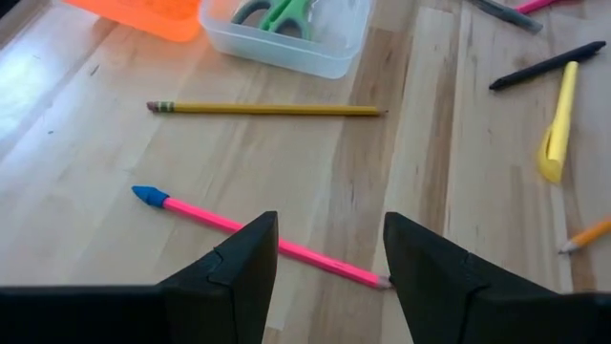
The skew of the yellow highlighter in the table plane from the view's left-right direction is 62 degrees.
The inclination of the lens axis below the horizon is 63 degrees.
